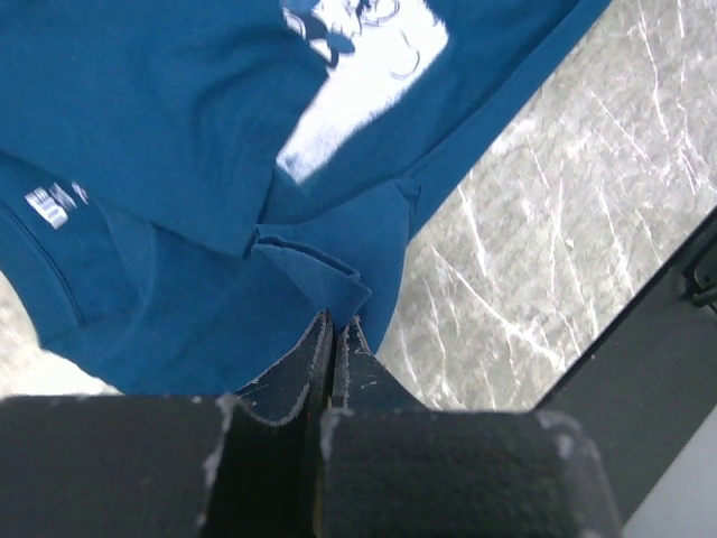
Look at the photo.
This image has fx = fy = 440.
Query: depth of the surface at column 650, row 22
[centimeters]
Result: The depth is 40.0 cm.
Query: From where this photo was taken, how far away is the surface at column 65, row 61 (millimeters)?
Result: 272 mm, roughly.
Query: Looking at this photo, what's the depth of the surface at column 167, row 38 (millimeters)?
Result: It's about 284 mm away.
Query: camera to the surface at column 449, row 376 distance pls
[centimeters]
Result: Somewhere near 32.7 cm.
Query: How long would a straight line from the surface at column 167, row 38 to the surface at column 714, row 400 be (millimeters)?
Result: It comes to 520 mm.
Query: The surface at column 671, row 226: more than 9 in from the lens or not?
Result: yep
